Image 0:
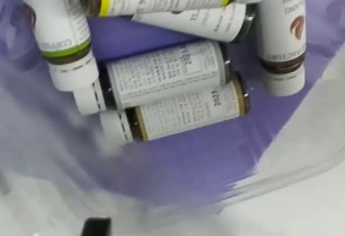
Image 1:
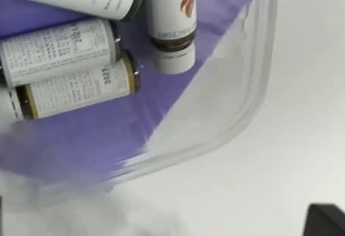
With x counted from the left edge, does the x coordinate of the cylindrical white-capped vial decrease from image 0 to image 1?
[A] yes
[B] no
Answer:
A
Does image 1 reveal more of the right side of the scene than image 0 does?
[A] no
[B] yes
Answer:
B
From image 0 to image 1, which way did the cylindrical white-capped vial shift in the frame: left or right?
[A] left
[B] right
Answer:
A
